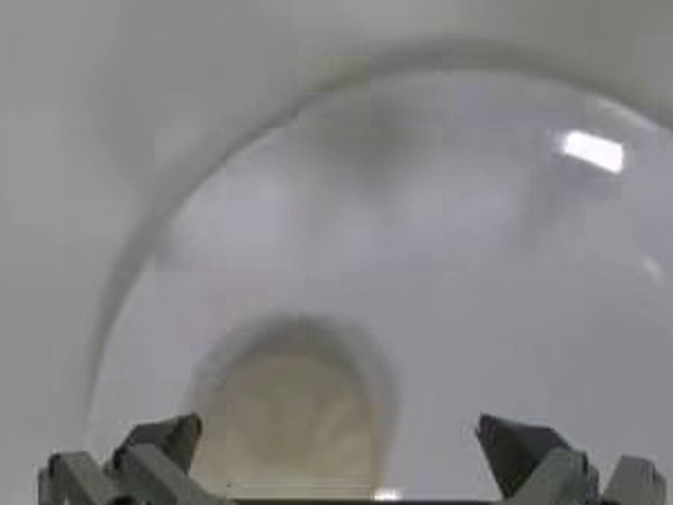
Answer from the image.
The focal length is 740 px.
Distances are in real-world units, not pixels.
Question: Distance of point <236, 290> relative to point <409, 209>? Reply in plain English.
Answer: The straight-line distance between point <409, 209> and point <236, 290> is 8.3 centimetres.

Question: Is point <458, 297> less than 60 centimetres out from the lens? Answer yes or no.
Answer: yes

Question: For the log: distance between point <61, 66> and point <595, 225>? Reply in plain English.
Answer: distance from point <61, 66> to point <595, 225> is roughly 24.6 centimetres

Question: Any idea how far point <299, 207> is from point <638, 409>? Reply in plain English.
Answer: The distance of point <299, 207> from point <638, 409> is about 17.5 centimetres.

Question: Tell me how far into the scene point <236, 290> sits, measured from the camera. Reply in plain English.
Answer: Seen from the camera, point <236, 290> lies at a depth of 31.0 centimetres.

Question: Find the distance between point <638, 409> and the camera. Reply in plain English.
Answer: Relative to the camera, point <638, 409> sits at a depth of 33.0 centimetres.

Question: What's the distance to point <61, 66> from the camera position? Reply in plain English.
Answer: From the viewpoint of this photo, point <61, 66> is 31.8 centimetres away.

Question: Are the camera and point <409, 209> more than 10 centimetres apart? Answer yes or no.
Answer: yes

